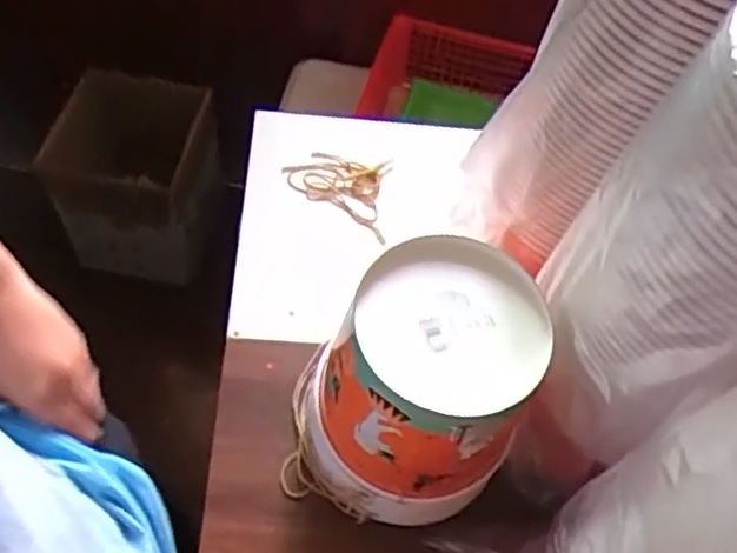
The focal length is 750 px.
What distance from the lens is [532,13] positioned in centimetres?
110.6

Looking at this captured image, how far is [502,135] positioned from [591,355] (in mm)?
204

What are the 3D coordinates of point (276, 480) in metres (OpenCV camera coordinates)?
(-0.076, 0.168, 0.616)

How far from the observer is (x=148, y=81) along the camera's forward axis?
1.348m

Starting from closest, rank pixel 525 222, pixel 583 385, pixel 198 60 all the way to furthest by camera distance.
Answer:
1. pixel 583 385
2. pixel 525 222
3. pixel 198 60

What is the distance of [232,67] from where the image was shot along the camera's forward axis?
1374 millimetres

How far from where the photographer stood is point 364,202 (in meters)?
0.762

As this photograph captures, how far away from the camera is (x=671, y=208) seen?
0.355 meters

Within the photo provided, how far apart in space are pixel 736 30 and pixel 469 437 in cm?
27.1

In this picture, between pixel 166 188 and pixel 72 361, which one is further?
pixel 166 188

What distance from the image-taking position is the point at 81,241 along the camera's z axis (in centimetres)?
140.6

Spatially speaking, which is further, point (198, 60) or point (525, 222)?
point (198, 60)

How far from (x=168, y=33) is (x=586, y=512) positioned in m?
1.144

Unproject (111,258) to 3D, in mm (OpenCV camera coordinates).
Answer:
(-504, -36, 1470)

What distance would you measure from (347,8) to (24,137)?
64.2 cm

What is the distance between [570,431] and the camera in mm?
500

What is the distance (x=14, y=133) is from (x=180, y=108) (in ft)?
1.020

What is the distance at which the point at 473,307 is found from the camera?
498mm

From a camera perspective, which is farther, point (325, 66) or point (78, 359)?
point (325, 66)

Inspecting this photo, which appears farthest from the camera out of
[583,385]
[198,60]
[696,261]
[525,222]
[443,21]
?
[198,60]

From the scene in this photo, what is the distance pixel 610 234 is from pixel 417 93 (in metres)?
0.848

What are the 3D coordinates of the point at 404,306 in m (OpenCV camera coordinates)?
(0.024, 0.020, 0.492)

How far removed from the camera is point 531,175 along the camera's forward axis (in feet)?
1.849
